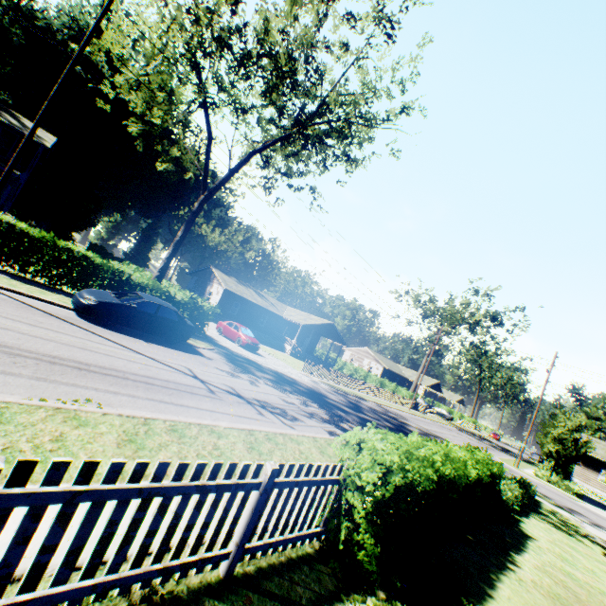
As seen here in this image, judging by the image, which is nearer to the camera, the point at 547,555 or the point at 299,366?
the point at 547,555

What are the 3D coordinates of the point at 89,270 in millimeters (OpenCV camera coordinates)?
(-10752, -1645, 15258)

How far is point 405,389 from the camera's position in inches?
1815

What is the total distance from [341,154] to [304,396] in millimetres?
18970

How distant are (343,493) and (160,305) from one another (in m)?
11.6

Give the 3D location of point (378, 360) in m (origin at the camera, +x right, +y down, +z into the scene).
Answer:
(15.57, 11.85, 62.66)

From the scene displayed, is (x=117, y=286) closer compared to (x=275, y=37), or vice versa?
(x=117, y=286)

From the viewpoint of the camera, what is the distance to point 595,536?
47.7ft

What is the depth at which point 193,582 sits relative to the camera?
10.4 feet

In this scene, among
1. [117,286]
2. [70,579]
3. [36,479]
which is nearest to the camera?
[70,579]

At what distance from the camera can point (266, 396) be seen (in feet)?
41.3

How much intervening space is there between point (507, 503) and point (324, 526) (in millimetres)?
9421

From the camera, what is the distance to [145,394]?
24.1 ft

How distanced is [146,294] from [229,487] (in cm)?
1257

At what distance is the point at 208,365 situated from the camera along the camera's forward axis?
43.6 ft

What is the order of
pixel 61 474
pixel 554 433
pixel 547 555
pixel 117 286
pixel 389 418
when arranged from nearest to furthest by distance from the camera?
pixel 61 474 < pixel 547 555 < pixel 117 286 < pixel 389 418 < pixel 554 433

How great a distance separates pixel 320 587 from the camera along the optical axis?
389 centimetres

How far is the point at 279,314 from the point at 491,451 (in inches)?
1213

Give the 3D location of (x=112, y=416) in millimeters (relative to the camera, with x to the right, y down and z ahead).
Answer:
(-3449, 2045, 5477)

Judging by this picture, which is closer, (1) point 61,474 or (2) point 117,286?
(1) point 61,474

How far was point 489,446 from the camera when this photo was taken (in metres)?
40.8

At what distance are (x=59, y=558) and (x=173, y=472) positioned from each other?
1252 millimetres

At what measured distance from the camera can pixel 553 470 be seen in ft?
95.4
